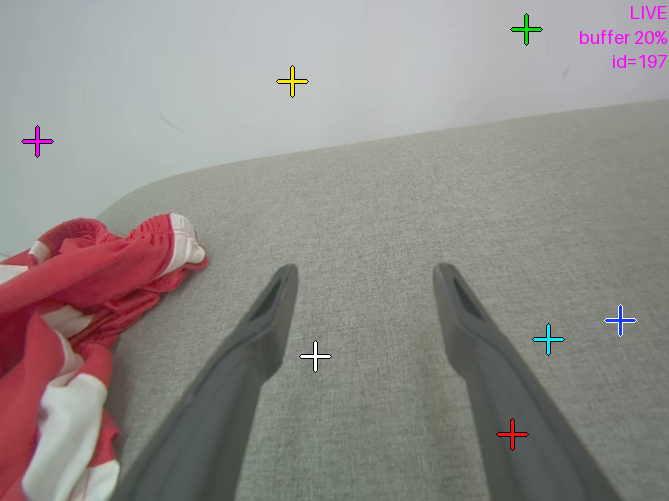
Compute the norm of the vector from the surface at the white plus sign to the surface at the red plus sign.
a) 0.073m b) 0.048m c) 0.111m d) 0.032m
c)
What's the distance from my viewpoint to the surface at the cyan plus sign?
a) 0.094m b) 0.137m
b)
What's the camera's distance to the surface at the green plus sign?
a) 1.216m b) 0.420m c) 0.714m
b)
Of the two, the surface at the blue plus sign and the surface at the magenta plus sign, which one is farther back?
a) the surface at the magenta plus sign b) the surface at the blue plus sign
a)
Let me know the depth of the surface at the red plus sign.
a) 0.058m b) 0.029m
a)
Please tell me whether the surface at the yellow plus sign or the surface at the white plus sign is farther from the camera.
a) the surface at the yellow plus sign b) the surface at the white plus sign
a)
